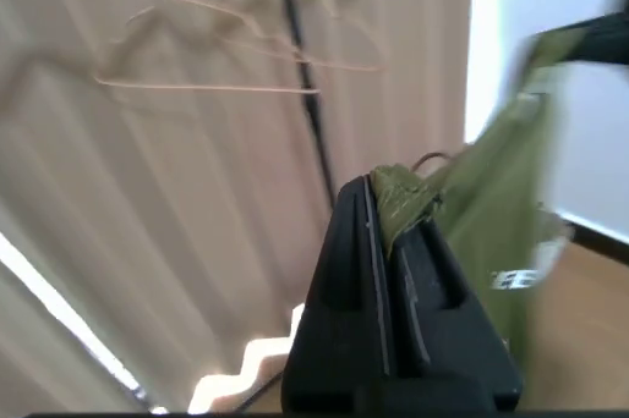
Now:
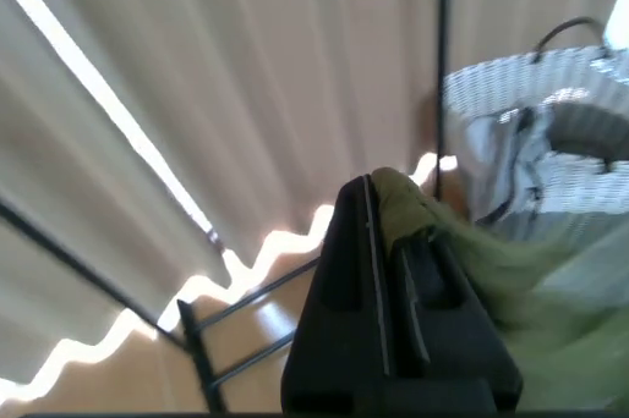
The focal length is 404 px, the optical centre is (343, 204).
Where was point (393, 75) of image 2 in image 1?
[297, 211]
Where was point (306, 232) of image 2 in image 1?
[238, 371]
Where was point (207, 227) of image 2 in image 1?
[133, 385]
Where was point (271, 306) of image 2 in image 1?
out of view
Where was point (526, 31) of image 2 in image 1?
[401, 160]
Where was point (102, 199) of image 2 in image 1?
[12, 379]
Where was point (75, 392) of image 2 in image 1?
out of view
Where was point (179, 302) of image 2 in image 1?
out of view
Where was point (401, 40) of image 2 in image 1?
[299, 183]
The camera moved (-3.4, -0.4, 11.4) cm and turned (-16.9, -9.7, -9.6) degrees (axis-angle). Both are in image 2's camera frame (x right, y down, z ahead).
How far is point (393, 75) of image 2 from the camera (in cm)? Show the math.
Same point in image 1: (297, 211)
Lens distortion: small
With the camera's turn undone = (297, 211) rotated by (16.9, 9.7, 9.6) degrees = (375, 87)
Disparity in x = 375 - 393 = -18 px
Pixels from centre = 375 - 343 = 32 px
Depth = (focal length * move right - pixels from centre * move ahead) / disparity = (404 * (-3.4) - 32 * 11.4) / (-18) = (-1373.6 - 364.8) / (-18) = -1738.4 / (-18) = 96.6 cm
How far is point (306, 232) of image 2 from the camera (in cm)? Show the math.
Same point in image 1: (238, 371)
Lens distortion: small
With the camera's turn undone = (238, 371) rotated by (16.9, 9.7, 9.6) degrees = (299, 229)
Disparity in x = 299 - 306 = -7 px, too small to triangulate
Depth by eye ≈ 119.2 cm
